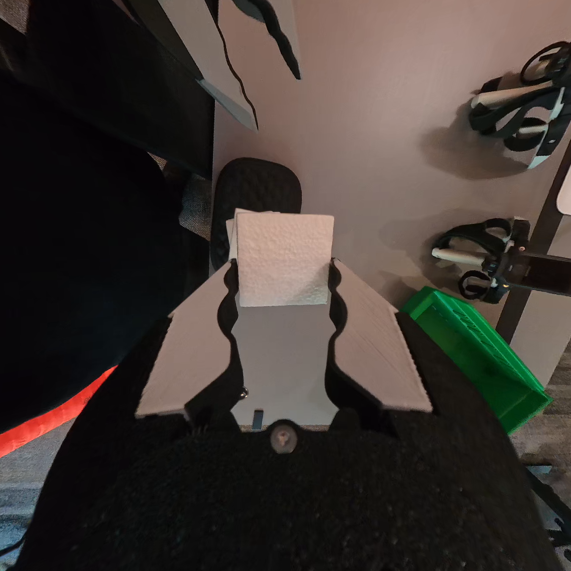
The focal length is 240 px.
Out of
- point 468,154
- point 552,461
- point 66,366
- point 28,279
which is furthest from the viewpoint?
point 552,461

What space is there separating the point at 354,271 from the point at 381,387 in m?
0.367

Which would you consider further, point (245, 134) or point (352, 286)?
point (245, 134)

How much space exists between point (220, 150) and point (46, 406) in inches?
13.90

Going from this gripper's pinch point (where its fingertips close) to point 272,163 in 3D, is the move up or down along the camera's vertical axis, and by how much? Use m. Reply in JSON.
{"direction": "up", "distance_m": 0.162}

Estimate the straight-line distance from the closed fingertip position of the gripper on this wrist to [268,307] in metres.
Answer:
0.271

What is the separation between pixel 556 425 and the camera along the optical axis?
1758mm

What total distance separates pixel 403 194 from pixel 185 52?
1.141ft

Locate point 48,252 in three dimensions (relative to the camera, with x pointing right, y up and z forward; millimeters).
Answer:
(-187, 26, 189)

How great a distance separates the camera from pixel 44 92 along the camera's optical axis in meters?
0.155

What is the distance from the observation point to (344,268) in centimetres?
12.2

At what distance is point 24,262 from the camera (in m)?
0.174

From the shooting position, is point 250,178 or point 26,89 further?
point 250,178

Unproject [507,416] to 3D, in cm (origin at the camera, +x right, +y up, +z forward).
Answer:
(41.0, -24.2, 44.3)

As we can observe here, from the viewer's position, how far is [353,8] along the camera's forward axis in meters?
0.312

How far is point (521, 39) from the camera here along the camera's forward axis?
0.344 metres

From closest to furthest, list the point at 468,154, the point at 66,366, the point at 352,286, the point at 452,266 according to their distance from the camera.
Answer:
the point at 352,286
the point at 66,366
the point at 468,154
the point at 452,266

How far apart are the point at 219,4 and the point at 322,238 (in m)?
0.379

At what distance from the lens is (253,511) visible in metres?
0.042

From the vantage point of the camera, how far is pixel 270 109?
0.334 metres

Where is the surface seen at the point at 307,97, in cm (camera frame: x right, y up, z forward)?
(3.1, 26.3, 33.5)

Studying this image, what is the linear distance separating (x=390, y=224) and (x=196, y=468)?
42.6 cm

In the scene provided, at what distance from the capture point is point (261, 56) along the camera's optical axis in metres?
0.316

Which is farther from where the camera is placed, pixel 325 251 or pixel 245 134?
pixel 245 134

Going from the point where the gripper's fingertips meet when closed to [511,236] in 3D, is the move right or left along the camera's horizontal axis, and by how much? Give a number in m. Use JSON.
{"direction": "right", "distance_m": 0.329}

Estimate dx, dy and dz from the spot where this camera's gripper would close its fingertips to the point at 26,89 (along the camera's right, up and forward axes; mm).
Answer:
(-182, 124, 16)

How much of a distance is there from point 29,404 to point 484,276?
0.605 meters
